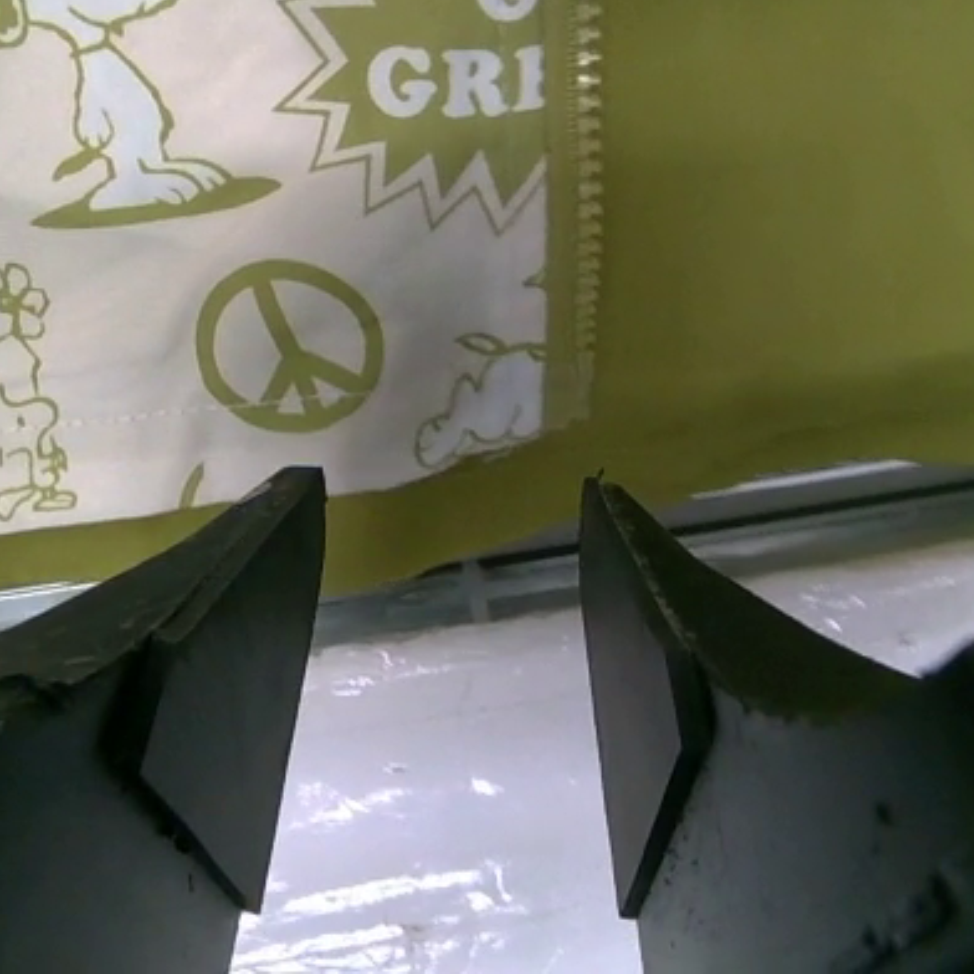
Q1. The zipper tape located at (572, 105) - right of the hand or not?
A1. Yes.

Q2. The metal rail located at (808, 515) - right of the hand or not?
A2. Yes.

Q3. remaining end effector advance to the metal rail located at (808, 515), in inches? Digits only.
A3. 1.2

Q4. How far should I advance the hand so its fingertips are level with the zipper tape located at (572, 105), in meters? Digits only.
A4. 0.051

